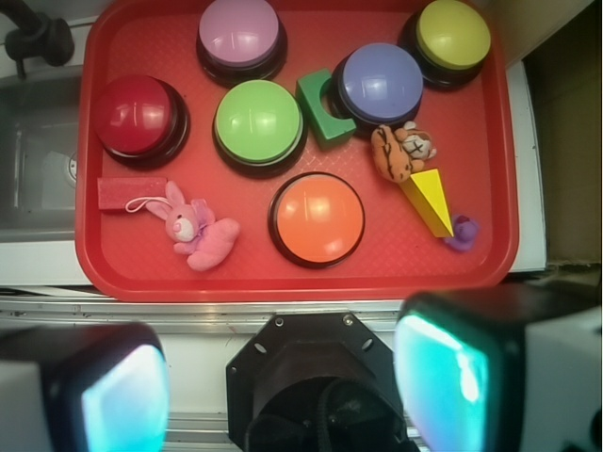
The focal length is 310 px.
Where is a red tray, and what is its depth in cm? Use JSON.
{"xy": [141, 37], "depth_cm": 29.1}
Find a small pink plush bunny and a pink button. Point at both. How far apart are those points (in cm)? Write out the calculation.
Small pink plush bunny: pixel (205, 239), depth ≈ 25.7 cm
Pink button: pixel (237, 28), depth ≈ 26.2 cm
Offset in the image plane ≈ 18.5 cm
Depth offset = 26.2 − 25.7 = 0.5 cm
Straight-line distance = √(offset in the image plane² + depth offset²) = √(18.5² + 0.5²) = 18.5 cm
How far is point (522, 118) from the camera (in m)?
0.291
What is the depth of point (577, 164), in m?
0.260
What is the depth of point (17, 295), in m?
0.281
